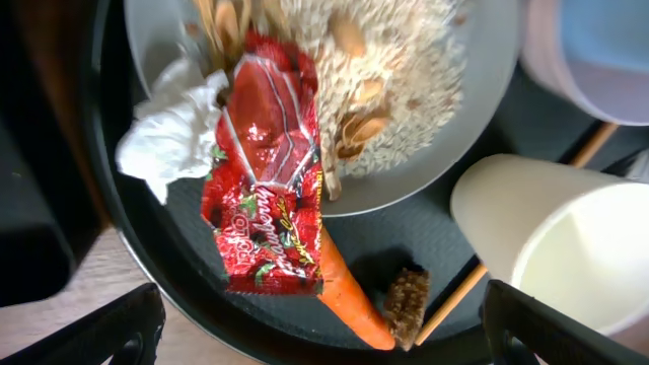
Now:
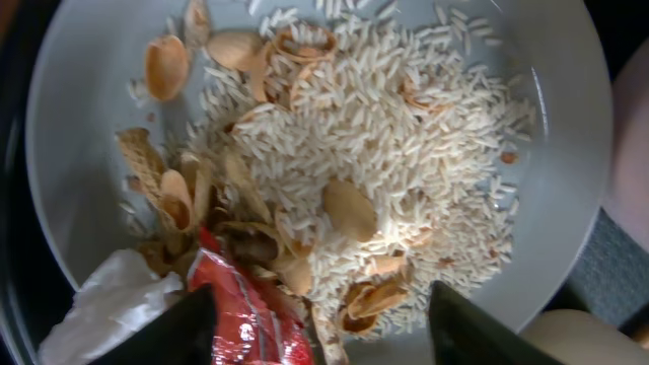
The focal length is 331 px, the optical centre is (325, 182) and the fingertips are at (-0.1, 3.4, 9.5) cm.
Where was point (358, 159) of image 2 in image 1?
[353, 0]
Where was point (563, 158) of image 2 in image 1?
[496, 16]
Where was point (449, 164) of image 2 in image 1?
[417, 16]
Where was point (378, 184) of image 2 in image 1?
[366, 19]
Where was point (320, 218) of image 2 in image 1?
[327, 37]
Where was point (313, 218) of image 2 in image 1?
[322, 38]
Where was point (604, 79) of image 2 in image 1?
out of view
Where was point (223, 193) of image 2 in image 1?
[257, 26]
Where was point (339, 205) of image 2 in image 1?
[340, 27]
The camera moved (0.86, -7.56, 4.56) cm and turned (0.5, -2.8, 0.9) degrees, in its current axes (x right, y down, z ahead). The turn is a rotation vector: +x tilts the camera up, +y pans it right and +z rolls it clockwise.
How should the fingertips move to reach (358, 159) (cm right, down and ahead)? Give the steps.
In image 1: (353, 0)
Lens distortion: small
Without the rotation = (353, 0) rotated by (-0.5, 2.8, -0.9) degrees = (366, 2)
Parallax in y = 2 - 159 = -157 px
Pixels from centre = 2 - 182 = -180 px
Depth = (focal length * move down - pixels from centre * move ahead) / parallax = (331 * (-7.56) - (-180) * 4.56) / (-157) = (-2502.36 - (-820.8)) / (-157) = -1681.56 / (-157) = 10.7 cm
Right of the camera = (x - centre x) * depth / focal length = (358 - 325) * 10.7 / 331 = 1.1 cm
Down from the camera = (y - centre y) * depth / focal length = (159 - 182) * 10.7 / 331 = -0.7 cm
From the fingertips = (right, down, depth) - fingertips = (1.1, -0.7, 10.7) - (-0.1, 3.4, 9.5) = (1.2, -4.1, 1.2) cm
Is that point where the fingertips would close? no
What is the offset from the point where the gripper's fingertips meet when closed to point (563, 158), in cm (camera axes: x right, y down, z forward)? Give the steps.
In image 1: (496, 16)
Lens distortion: small
Without the rotation = (496, 16) rotated by (-0.5, 2.8, -0.9) degrees = (514, 12)
Parallax in y = 12 - 158 = -146 px
Pixels from centre = 12 - 182 = -170 px
Depth = (focal length * move down - pixels from centre * move ahead) / parallax = (331 * (-7.56) - (-170) * 4.56) / (-146) = (-2502.36 - (-775.2)) / (-146) = -1727.16 / (-146) = 11.8 cm
Right of the camera = (x - centre x) * depth / focal length = (563 - 325) * 11.8 / 331 = 8.5 cm
Down from the camera = (y - centre y) * depth / focal length = (158 - 182) * 11.8 / 331 = -0.9 cm
From the fingertips = (right, down, depth) - fingertips = (8.5, -0.9, 11.8) - (-0.1, 3.4, 9.5) = (8.6, -4.3, 2.3) cm
Is that point where the fingertips would close? no
